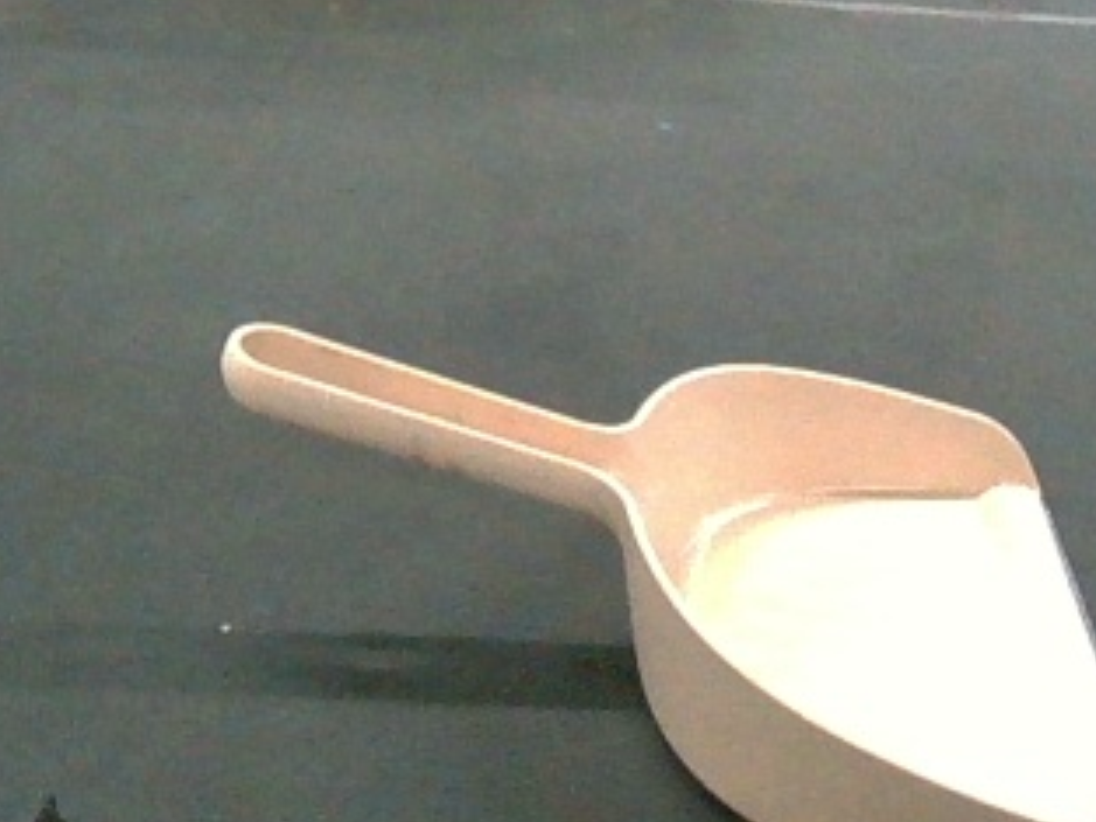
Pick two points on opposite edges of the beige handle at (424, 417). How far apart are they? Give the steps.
Actual size ≈ 12.0 cm
Edges: (226, 355), (610, 476)
Size in pixels = √((610 - 226)² + (476 - 355)²) = 403 px
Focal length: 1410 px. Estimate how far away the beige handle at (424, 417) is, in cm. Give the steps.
Distance = focal length × actual size / size in pixels = 1410 × 12.0 / 403 = 42.0 cm
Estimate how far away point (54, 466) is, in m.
0.550
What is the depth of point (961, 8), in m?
1.459
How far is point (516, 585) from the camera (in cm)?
49.2
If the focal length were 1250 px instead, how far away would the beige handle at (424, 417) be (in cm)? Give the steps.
Distance = focal length × actual size / size in pixels = 1250 × 12.0 / 403 = 37.2 cm
